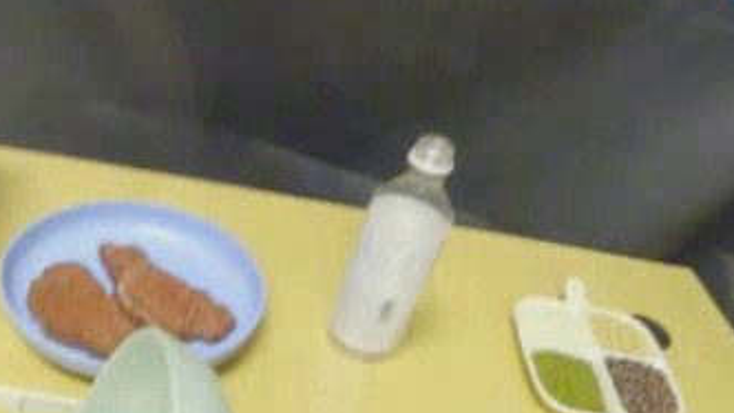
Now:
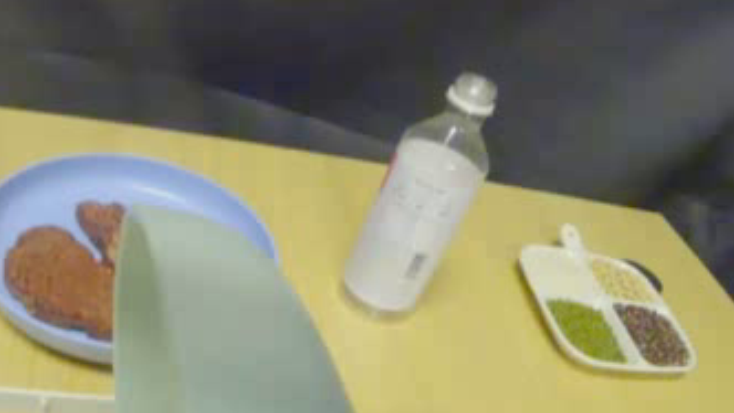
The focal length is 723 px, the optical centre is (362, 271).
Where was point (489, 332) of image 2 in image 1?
[468, 377]
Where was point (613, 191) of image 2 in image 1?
[639, 244]
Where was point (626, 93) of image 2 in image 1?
[652, 146]
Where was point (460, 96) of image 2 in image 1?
[420, 157]
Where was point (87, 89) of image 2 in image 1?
[137, 139]
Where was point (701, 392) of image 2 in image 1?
out of view
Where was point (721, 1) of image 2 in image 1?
out of view
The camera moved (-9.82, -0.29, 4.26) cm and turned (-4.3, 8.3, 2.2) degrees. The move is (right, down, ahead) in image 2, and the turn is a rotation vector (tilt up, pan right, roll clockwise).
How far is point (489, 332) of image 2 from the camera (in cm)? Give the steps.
Same point in image 1: (468, 377)
Lens distortion: too large to triangulate
Estimated depth ≈ 57.3 cm
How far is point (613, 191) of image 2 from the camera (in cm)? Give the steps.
Same point in image 1: (639, 244)
Lens distortion: too large to triangulate
Estimated depth ≈ 94.0 cm
